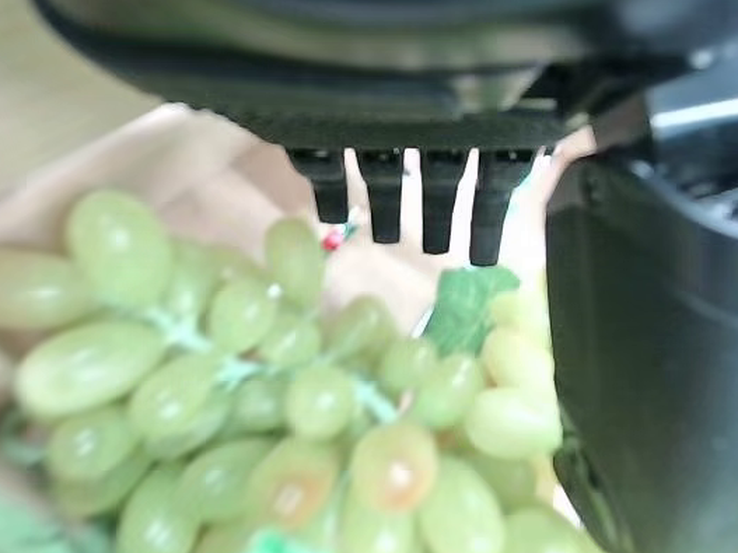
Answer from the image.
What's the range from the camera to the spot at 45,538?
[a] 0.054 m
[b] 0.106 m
[b] 0.106 m

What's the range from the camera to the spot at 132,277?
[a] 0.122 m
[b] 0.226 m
[a] 0.122 m

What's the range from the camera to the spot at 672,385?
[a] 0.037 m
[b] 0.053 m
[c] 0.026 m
[b] 0.053 m

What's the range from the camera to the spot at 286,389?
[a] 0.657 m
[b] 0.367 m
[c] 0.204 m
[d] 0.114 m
[d] 0.114 m

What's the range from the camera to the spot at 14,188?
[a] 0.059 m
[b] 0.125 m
[b] 0.125 m

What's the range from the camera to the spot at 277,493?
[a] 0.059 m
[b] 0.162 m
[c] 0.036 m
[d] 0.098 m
[d] 0.098 m

